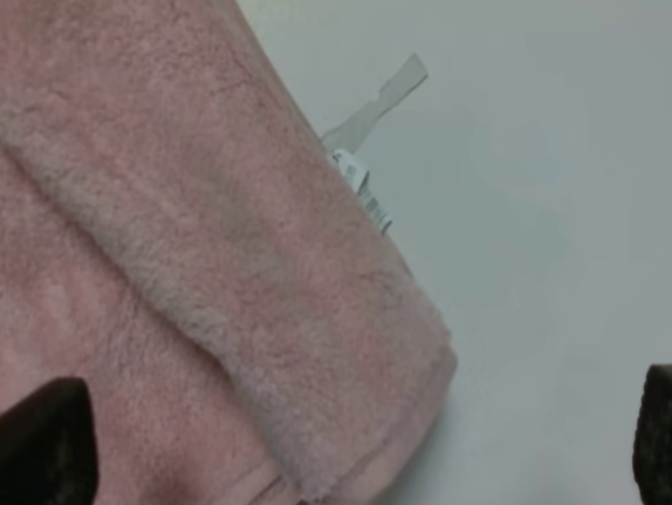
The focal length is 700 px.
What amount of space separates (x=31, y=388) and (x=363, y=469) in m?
0.086

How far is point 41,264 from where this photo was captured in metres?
0.180

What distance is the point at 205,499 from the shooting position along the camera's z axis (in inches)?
7.24

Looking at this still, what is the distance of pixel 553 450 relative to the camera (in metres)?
0.222

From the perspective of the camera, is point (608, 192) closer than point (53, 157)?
No

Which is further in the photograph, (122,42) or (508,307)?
(508,307)

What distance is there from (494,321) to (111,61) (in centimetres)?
13.2

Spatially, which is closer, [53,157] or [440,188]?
[53,157]

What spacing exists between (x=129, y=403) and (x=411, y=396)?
7.2 centimetres

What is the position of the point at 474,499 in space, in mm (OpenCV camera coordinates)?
(42, 75, 218)

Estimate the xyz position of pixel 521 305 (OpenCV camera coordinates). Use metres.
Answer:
(0.057, 0.016, 0.218)

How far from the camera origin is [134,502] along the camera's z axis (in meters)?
0.181

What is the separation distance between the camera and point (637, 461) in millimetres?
122

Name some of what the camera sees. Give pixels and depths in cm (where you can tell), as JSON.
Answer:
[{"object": "towel", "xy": [143, 254]}, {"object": "small white label", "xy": [351, 170], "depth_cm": 20.3}]

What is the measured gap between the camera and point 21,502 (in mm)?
95

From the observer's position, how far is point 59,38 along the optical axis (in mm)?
150

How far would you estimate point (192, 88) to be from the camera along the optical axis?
0.160 metres
